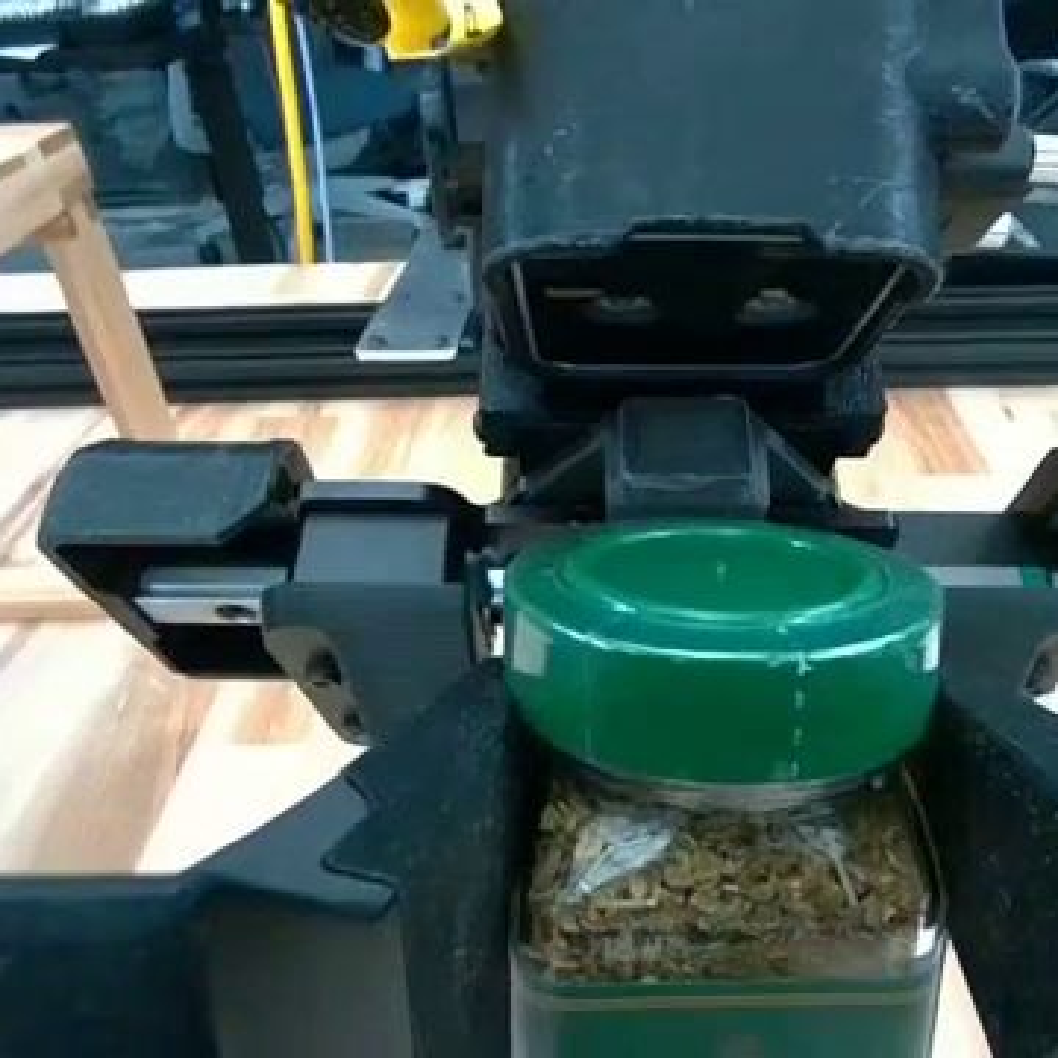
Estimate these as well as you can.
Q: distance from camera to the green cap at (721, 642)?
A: 3.2 in
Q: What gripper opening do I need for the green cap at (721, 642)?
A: 1.6 in
